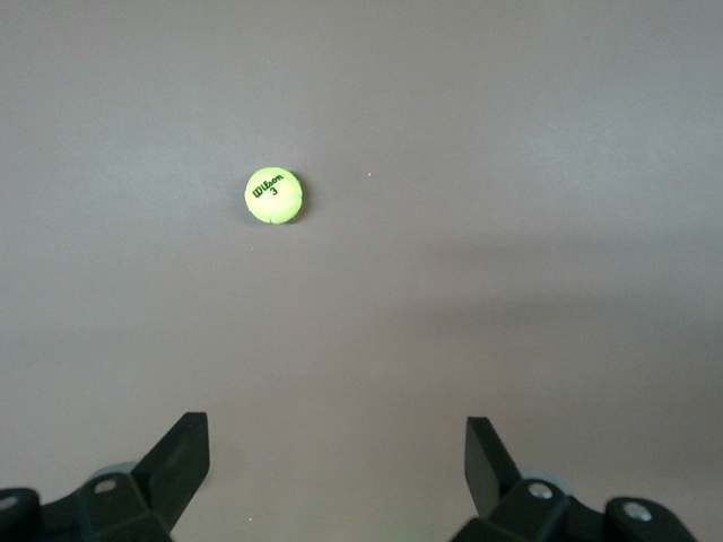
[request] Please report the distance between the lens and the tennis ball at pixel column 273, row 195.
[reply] About 517 millimeters from the camera.
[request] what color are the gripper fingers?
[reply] black
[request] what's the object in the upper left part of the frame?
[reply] a tennis ball
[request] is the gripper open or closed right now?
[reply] It's open, with a wide gap between the two fingers.
